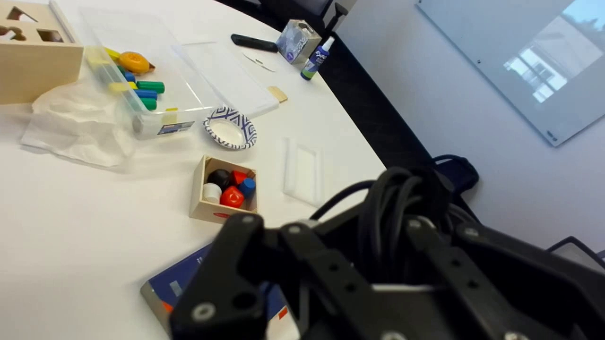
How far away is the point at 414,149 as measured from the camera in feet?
11.643

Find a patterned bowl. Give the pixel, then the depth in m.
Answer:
(231,129), 0.970 m

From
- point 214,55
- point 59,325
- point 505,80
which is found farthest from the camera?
point 505,80

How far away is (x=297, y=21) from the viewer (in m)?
1.417

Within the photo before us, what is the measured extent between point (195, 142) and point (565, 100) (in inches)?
113.83

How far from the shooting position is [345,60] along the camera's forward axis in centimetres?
406.8

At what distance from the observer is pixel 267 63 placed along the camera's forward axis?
1.336m

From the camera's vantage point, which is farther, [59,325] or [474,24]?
[474,24]

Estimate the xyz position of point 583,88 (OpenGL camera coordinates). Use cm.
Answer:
(204.3, 61.3, -255.4)

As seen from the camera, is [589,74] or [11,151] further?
[589,74]

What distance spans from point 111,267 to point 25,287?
115mm

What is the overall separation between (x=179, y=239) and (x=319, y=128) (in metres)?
0.698

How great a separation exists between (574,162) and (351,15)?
8.884ft

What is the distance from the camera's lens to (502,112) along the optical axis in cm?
295.2

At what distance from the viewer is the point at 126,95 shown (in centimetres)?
76.7

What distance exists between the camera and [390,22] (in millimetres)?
3681

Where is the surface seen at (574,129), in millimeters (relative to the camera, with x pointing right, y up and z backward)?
(2014, 313, -2601)

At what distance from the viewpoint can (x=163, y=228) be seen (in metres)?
0.687
